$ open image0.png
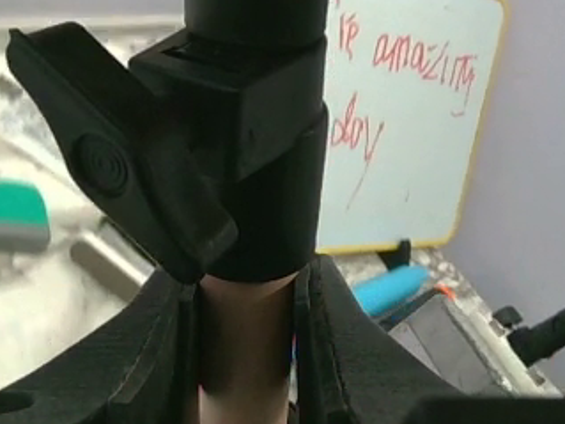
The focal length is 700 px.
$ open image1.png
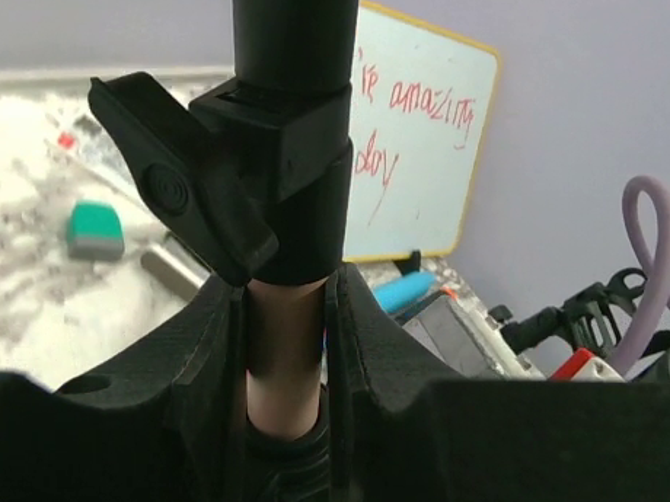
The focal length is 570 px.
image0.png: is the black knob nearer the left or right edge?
Left
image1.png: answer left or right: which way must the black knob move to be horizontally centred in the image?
Right
